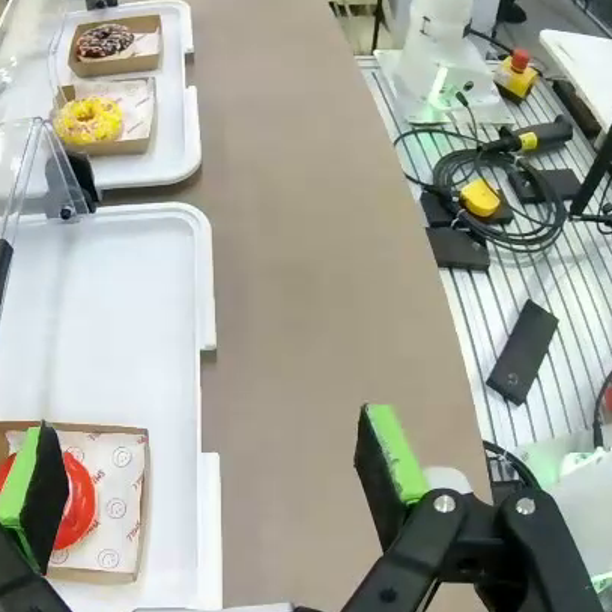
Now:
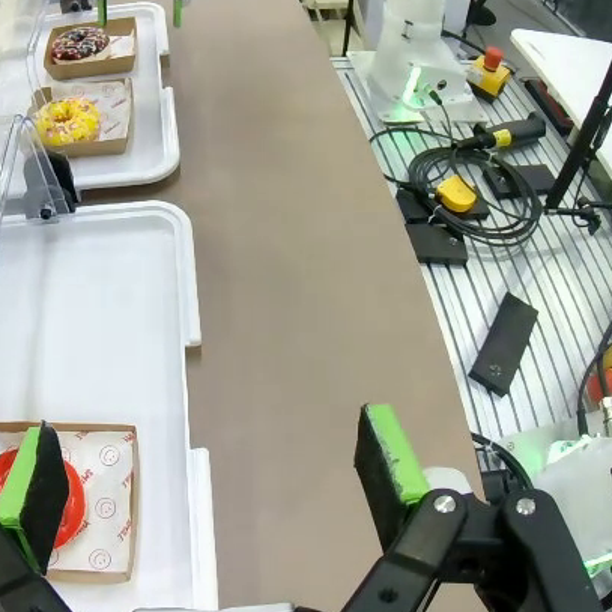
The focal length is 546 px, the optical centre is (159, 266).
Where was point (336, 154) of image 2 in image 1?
[358, 156]
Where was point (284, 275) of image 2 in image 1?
[303, 280]
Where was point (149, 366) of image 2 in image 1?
[164, 368]
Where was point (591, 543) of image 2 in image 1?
[601, 559]
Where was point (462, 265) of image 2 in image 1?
[484, 270]
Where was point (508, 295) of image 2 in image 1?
[530, 302]
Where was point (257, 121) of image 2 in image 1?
[280, 121]
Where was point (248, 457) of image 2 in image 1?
[259, 463]
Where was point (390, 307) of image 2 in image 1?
[407, 314]
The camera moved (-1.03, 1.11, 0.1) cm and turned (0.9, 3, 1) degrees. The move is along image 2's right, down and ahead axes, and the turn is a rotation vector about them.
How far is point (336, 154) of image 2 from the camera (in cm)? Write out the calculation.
Same point in image 1: (358, 156)
Lens distortion: too large to triangulate
Depth by eye: about 65.7 cm
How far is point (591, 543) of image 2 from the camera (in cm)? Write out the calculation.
Same point in image 1: (601, 559)
Lens distortion: too large to triangulate
Depth by eye: about 37.8 cm
